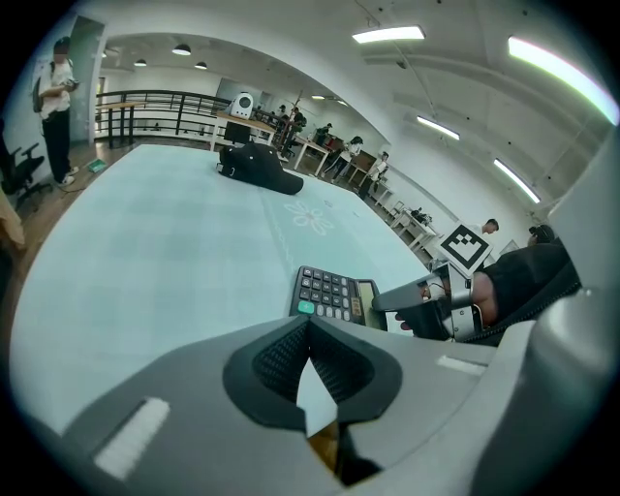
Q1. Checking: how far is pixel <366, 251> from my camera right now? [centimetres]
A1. 44.4 cm.

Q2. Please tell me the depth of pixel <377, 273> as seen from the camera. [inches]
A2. Somewhere near 15.1 in.

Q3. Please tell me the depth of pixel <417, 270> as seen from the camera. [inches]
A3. That's 21.4 in.

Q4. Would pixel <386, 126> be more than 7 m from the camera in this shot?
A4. No.

